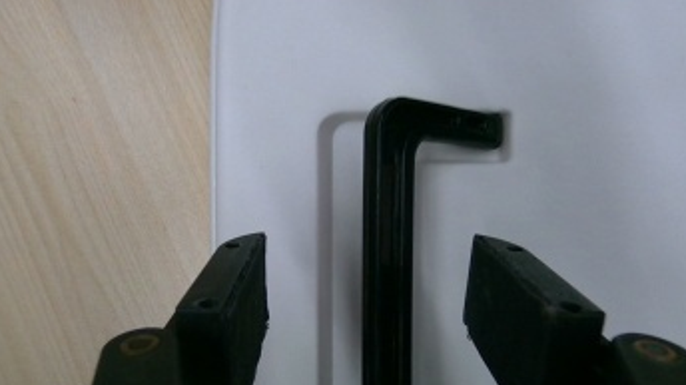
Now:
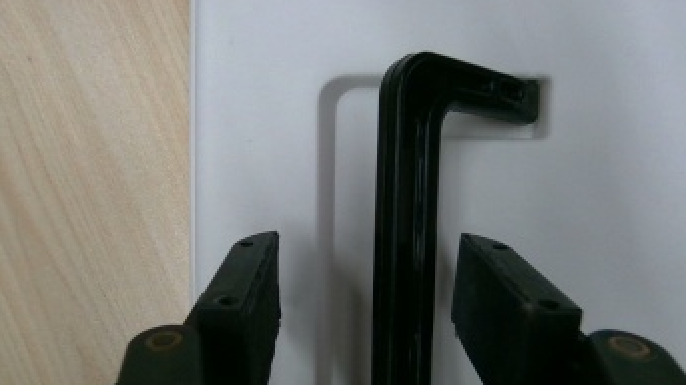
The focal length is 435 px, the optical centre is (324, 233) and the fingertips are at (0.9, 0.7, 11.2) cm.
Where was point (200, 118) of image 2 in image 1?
[219, 149]
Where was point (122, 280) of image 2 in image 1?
[151, 287]
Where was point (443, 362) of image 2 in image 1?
[421, 348]
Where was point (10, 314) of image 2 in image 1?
[55, 317]
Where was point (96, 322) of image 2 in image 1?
[129, 324]
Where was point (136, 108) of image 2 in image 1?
[163, 140]
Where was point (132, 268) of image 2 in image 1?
[159, 276]
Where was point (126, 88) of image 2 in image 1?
[155, 123]
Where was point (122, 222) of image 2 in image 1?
[151, 237]
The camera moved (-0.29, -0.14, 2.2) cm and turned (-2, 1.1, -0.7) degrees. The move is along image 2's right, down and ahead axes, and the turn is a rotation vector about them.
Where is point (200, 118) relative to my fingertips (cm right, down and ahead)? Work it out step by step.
Match in image 1: (219, 149)
Lens distortion: small
Without the rotation = (219, 149) rotated by (2, -1.1, 0.7) degrees = (210, 131)
Parallax in y = 131 - 118 = 13 px
Pixels from centre = 131 - 233 = -102 px
Depth = (focal length · move down - pixels from centre · move ahead) / parallax = (435 · (-0.14) - (-102) · 2.2) / 13 = (-60.9 - (-224.4)) / 13 = 163.5 / 13 = 12.6 cm
Right of the camera = (x - centre x) · depth / focal length = (200 - 324) · 12.6 / 435 = -3.6 cm
Down from the camera = (y - centre y) · depth / focal length = (118 - 233) · 12.6 / 435 = -3.3 cm
From the fingertips = (right, down, depth) - fingertips = (-3.6, -3.3, 12.6) - (0.9, 0.7, 11.2) = (-4.5, -4.0, 1.4) cm
Between the fingers? no
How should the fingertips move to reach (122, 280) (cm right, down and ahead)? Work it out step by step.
Match in image 1: (151, 287)
Lens distortion: small
Without the rotation = (151, 287) rotated by (2, -1.1, 0.7) degrees = (141, 270)
Parallax in x = 141 - 122 = 19 px
Pixels from centre = 141 - 324 = -183 px
Depth = (focal length · move right - pixels from centre · move ahead) / parallax = (435 · (-0.29) - (-183) · 2.2) / 19 = (-126.15 - (-402.6)) / 19 = 276.45 / 19 = 14.5 cm
Right of the camera = (x - centre x) · depth / focal length = (122 - 324) · 14.5 / 435 = -6.7 cm
Down from the camera = (y - centre y) · depth / focal length = (280 - 233) · 14.5 / 435 = 1.6 cm
From the fingertips = (right, down, depth) - fingertips = (-6.7, 1.6, 14.5) - (0.9, 0.7, 11.2) = (-7.6, 0.9, 3.3) cm
Between the fingers? no
